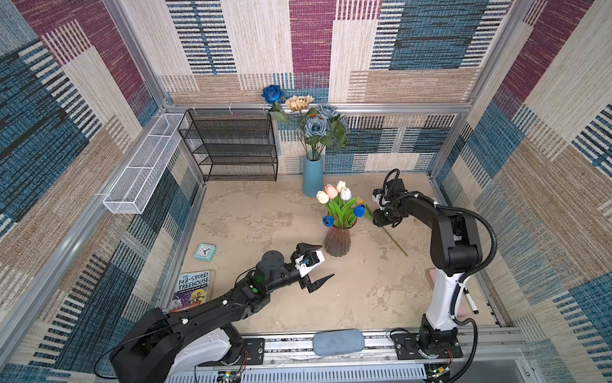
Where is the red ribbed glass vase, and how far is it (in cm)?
(338, 241), 98.6 cm
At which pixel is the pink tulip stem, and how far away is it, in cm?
(331, 191), 77.1 cm
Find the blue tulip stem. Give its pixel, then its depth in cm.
(329, 221), 71.4 cm
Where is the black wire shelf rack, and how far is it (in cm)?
(228, 144), 113.0 cm
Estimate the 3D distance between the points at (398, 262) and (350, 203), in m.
0.36
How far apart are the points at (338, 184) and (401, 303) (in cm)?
46.9
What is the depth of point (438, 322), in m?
0.64
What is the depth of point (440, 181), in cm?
124.7
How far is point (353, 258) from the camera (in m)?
0.95
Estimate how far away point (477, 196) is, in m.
0.97
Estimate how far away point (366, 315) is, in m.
0.82
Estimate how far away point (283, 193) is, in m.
1.17
